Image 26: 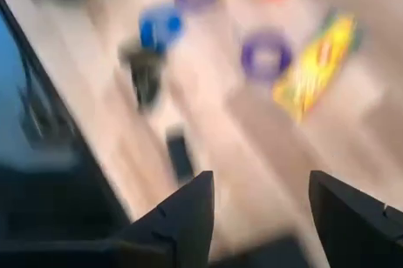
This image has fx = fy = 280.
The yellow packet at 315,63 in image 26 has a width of 4 centimetres.
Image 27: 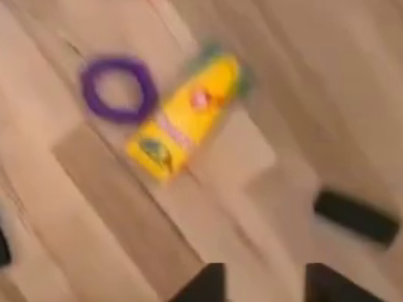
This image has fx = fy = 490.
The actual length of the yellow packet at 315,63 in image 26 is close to 10 centimetres.
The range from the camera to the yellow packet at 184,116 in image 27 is 33 centimetres.
